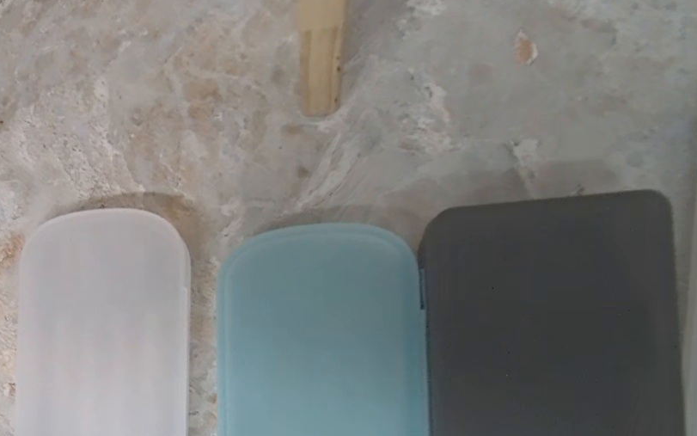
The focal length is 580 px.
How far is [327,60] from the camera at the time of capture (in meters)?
0.223

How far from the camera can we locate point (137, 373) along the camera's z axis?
0.231 meters

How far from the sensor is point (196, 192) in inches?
9.98

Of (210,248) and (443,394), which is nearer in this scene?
(443,394)

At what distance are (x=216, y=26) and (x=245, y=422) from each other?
0.529ft

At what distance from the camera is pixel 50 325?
23.5 centimetres

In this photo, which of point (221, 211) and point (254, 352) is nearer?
point (254, 352)

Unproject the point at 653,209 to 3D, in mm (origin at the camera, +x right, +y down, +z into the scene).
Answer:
(88, 1, 230)

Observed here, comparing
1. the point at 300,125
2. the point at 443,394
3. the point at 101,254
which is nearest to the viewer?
the point at 443,394

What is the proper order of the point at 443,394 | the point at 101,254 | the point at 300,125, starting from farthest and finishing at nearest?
the point at 300,125 > the point at 101,254 > the point at 443,394

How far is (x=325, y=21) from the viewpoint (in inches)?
7.96

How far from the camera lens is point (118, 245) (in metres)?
0.241

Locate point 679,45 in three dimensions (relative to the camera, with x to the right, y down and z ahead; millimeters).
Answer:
(104, -50, 270)

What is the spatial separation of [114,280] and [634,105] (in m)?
0.200

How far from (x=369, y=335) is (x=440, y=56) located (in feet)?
0.352

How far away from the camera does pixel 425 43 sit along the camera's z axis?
0.887 feet

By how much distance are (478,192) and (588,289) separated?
52 millimetres

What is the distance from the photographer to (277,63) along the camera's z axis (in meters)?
0.267

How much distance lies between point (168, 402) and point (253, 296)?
5.6 cm

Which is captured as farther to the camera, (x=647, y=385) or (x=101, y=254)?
(x=101, y=254)

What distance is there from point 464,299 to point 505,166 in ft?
0.187

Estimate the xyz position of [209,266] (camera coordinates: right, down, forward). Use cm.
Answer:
(-5.8, 1.8, 24.6)

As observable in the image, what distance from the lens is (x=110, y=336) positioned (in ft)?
0.765
